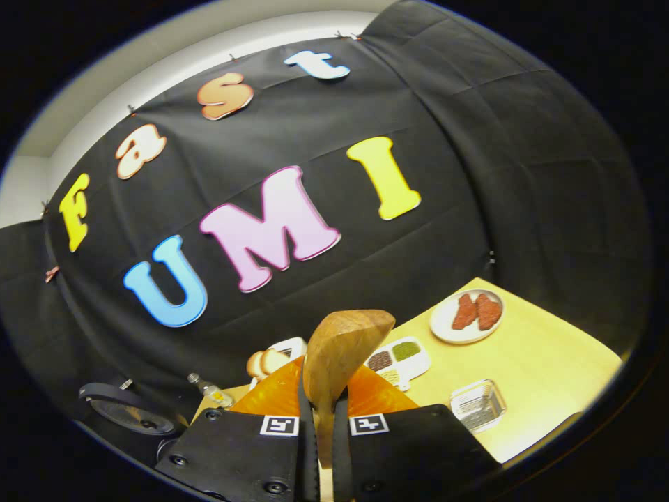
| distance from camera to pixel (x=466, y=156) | 0.719 metres |
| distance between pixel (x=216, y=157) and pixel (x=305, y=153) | 0.281 metres |
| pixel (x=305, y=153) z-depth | 0.643 metres |
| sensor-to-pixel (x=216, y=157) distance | 0.563 metres |
